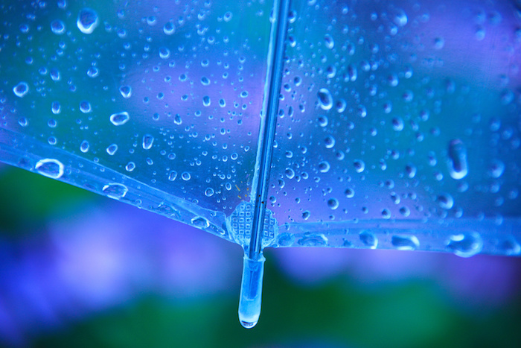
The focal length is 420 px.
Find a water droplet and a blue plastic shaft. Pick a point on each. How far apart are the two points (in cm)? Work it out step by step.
Water droplet: pixel (457, 159), depth ~ 9.7 cm
Blue plastic shaft: pixel (251, 291), depth ~ 11.1 cm
Difference in the image plane ~ 5.9 cm
Depth difference = 11.1 - 9.7 = 1.4 cm
Distance = sqrt(difference in the image plane**2 + depth difference**2) = sqrt(5.9**2 + 1.4**2) = 6.1 cm
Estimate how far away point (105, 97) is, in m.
0.112
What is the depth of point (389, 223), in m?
0.105
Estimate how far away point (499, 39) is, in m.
0.091
